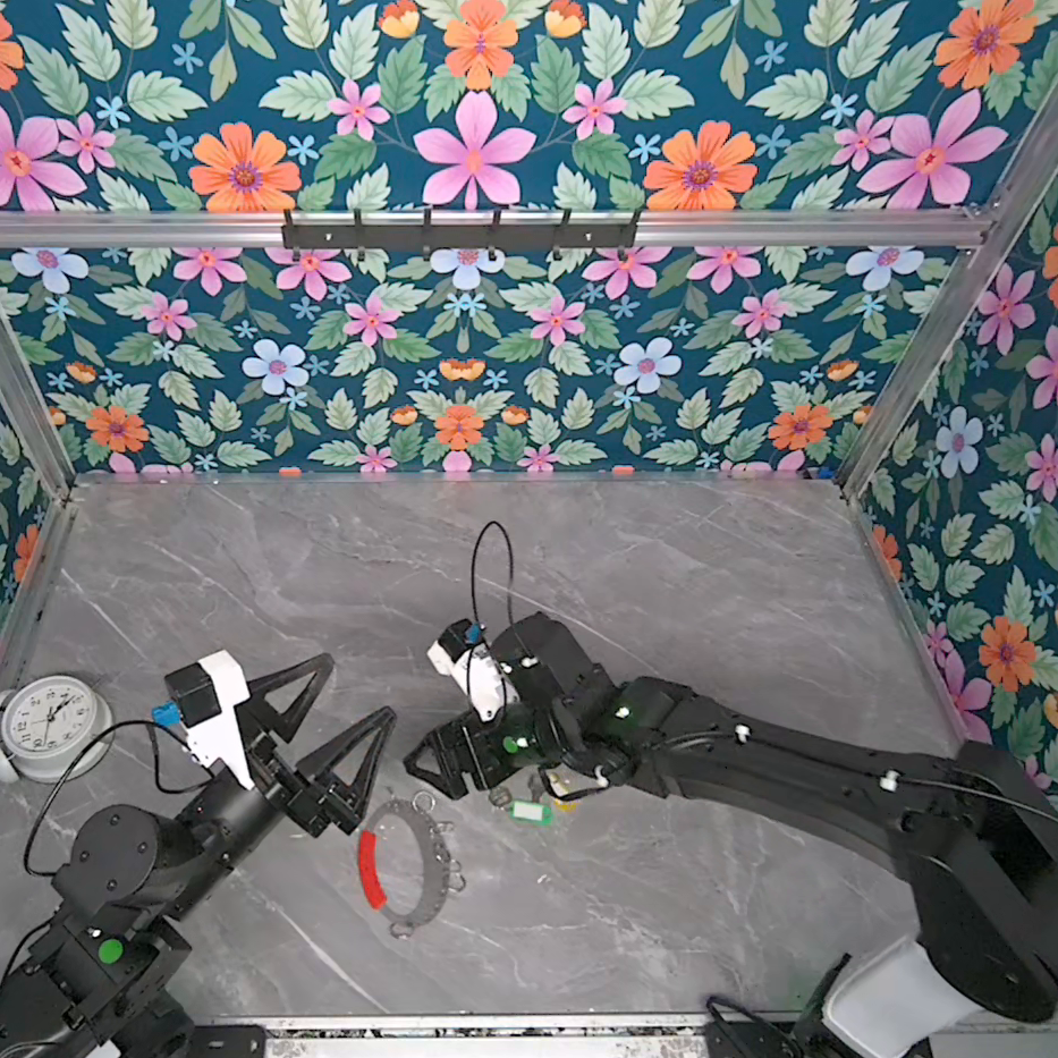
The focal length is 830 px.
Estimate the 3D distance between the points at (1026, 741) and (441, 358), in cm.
82.9
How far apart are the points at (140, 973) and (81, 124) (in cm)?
81.5
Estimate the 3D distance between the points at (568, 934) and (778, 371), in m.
0.777
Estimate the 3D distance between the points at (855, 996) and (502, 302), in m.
0.809
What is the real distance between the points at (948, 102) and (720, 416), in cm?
44.3
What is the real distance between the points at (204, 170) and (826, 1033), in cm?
100.0
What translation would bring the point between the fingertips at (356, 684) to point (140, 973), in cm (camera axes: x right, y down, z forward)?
-13.8, 17.9, -8.3
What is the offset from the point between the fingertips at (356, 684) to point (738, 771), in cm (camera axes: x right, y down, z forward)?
26.1, 4.6, -8.0
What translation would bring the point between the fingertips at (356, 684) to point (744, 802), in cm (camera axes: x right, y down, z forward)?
27.0, 7.0, -6.7
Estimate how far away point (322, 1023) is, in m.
0.790
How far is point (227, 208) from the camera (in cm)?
94.2
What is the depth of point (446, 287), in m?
1.032
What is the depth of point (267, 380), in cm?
113.8
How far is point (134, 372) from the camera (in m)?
1.125
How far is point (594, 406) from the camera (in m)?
1.174
